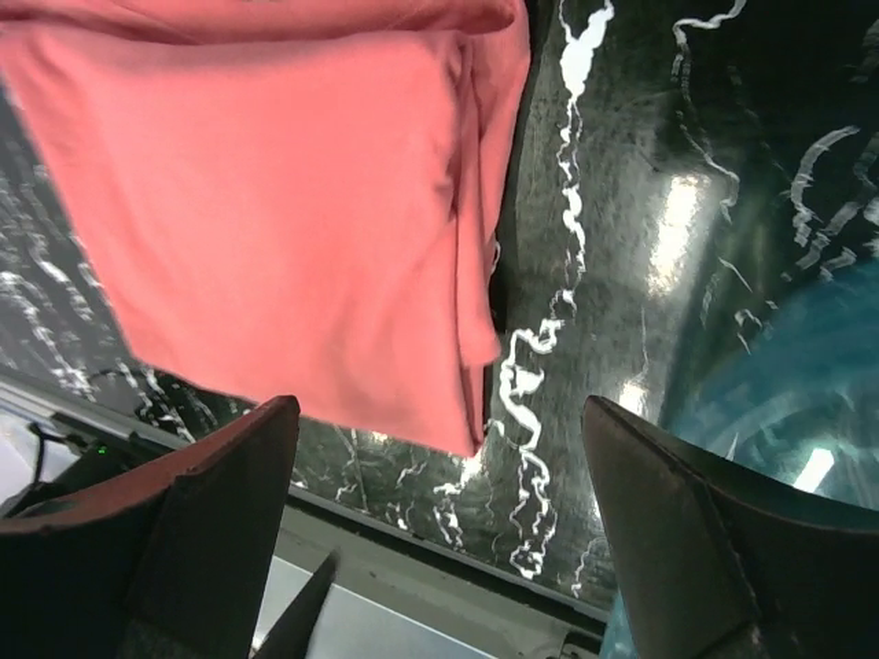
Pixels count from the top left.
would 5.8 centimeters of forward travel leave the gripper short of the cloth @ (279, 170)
yes
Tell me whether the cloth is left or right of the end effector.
left
